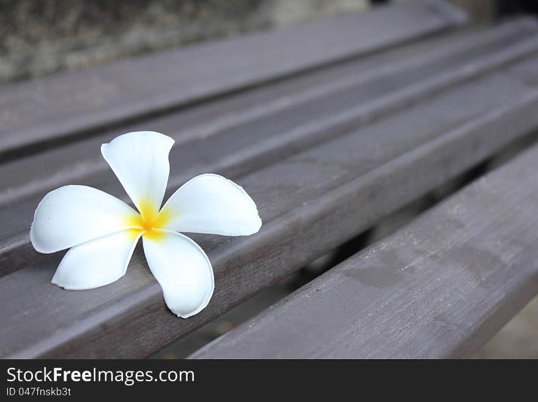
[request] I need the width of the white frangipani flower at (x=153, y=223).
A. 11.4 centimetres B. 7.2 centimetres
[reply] B
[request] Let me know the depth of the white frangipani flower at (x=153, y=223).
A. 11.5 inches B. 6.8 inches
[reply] A
